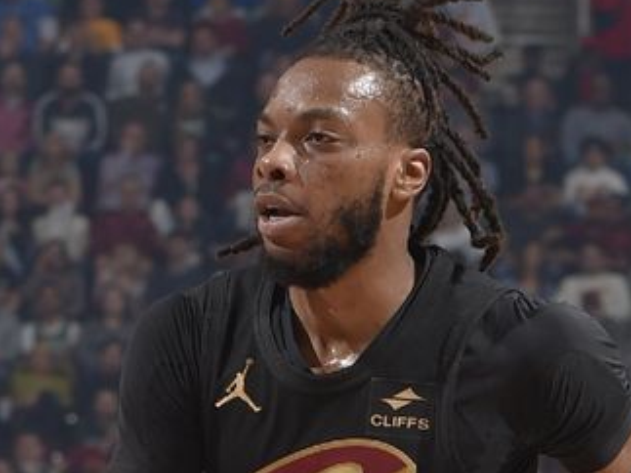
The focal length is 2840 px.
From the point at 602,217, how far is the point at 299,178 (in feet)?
40.0

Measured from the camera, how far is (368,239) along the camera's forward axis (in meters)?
4.55

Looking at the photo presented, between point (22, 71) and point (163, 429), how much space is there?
40.5 ft

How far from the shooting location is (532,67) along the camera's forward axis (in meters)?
17.7

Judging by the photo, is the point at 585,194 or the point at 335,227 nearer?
the point at 335,227

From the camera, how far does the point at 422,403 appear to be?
4540mm

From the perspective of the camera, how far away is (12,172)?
643 inches

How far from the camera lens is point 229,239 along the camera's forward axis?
53.2 feet

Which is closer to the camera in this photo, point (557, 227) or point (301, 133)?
point (301, 133)

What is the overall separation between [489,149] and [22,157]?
288 centimetres

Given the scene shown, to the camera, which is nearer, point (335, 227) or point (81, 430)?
point (335, 227)

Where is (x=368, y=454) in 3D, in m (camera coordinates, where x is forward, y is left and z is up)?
(4.51, -0.08, -0.35)

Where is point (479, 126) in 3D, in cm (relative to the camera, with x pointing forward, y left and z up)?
(516, -30, 20)

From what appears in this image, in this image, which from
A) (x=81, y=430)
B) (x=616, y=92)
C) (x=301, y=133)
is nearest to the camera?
(x=301, y=133)

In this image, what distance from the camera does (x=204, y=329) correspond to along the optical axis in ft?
15.4

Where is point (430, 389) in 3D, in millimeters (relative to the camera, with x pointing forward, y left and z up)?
(4552, -184, -245)

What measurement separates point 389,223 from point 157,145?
1205 cm

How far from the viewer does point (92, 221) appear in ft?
53.3

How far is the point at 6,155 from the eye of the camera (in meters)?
16.3

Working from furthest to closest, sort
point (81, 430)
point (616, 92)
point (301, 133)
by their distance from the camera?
point (616, 92)
point (81, 430)
point (301, 133)

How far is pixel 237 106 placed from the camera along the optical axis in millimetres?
16943

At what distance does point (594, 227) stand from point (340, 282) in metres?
12.1

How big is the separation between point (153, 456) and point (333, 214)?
506 millimetres
